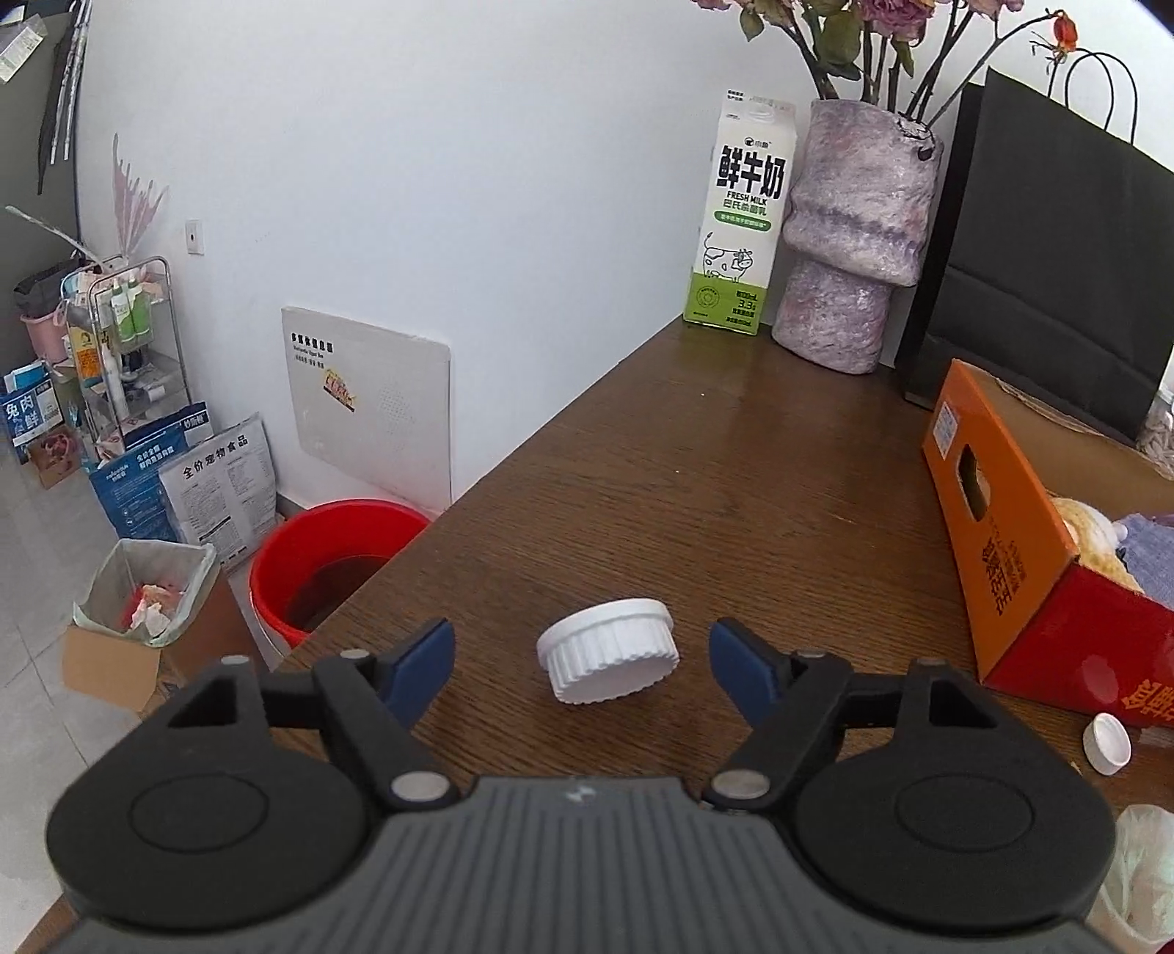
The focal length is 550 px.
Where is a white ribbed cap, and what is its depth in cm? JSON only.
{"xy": [609, 650], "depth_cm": 13.9}
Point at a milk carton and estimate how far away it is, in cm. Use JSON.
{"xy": [756, 130], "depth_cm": 38.4}
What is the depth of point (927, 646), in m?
0.193
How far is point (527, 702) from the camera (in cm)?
16.2
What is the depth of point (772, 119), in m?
0.380
